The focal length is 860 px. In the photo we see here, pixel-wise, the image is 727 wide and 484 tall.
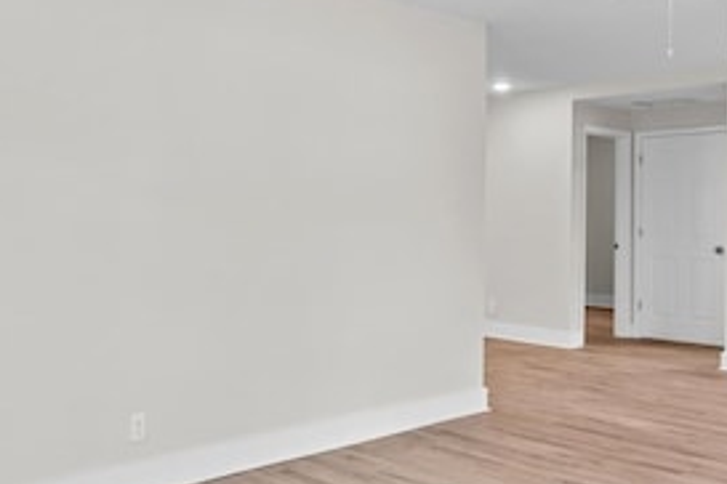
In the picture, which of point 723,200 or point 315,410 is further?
point 723,200

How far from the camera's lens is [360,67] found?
4755 millimetres

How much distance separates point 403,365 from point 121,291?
6.46 feet

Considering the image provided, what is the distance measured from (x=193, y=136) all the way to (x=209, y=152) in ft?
0.38

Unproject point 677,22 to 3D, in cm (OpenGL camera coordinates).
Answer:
(197, 140, -563)

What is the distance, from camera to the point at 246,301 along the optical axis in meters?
4.20

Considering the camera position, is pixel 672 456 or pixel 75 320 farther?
pixel 672 456

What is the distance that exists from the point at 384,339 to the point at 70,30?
2466 mm

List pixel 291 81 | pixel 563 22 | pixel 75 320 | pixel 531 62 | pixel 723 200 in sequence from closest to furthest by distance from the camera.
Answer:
pixel 75 320 → pixel 291 81 → pixel 563 22 → pixel 531 62 → pixel 723 200

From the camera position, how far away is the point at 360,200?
4788 millimetres

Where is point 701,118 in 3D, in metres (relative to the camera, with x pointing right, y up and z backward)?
(3.33, 1.24, -8.86)

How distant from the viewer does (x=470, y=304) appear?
18.0 ft

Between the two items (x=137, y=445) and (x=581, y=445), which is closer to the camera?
(x=137, y=445)

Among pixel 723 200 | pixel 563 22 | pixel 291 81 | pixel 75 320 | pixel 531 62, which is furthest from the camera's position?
pixel 723 200

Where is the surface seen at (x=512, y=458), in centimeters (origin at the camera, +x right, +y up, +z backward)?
(76, -113, -457)

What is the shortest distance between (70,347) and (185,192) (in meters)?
0.88

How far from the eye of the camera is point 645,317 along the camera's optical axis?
30.1 ft

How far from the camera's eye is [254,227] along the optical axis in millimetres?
4229

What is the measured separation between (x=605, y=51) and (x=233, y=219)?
363 centimetres

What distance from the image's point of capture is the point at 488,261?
8.94 m

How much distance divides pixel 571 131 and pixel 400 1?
12.4 ft

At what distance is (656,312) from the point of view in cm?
911

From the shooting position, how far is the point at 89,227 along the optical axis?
354cm
